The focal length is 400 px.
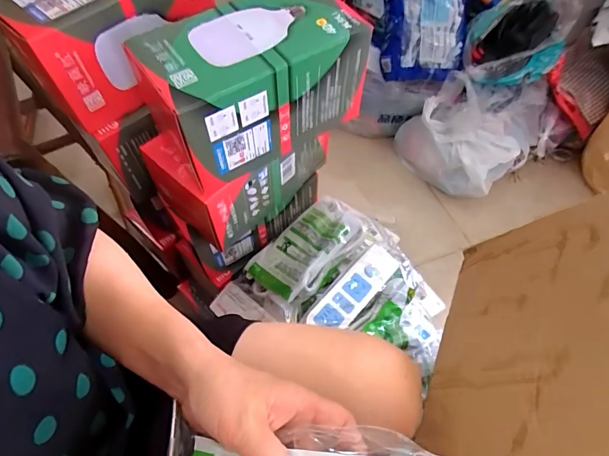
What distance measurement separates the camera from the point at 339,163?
1066 mm

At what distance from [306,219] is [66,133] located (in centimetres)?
62.8

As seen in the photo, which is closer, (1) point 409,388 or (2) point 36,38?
(1) point 409,388

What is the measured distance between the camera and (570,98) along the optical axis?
39.46 inches

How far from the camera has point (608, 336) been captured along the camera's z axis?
31.3 cm

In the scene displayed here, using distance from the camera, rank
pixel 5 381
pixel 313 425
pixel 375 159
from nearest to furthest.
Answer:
pixel 5 381, pixel 313 425, pixel 375 159

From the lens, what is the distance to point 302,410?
0.26m

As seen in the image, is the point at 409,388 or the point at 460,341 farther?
the point at 460,341

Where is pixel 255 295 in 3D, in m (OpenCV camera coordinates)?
(-0.074, 0.105, 0.611)

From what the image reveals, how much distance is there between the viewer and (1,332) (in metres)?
0.22

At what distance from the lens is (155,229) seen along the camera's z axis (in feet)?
2.23

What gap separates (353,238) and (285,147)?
0.702 ft

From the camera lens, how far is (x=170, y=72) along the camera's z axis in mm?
378

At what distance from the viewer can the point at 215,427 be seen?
249 mm

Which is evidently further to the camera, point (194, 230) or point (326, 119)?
point (194, 230)

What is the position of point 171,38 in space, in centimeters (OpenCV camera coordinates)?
(-13.0, -18.5, 40.7)

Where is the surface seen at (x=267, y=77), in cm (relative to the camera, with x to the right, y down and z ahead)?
(-3.4, -14.0, 38.7)

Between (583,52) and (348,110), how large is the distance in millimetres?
857

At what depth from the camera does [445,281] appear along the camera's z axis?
94.4cm

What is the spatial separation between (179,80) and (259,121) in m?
0.08

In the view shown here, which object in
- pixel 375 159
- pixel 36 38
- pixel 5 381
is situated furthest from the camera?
pixel 375 159

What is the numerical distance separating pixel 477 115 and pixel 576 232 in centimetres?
61.8

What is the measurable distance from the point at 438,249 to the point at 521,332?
558mm
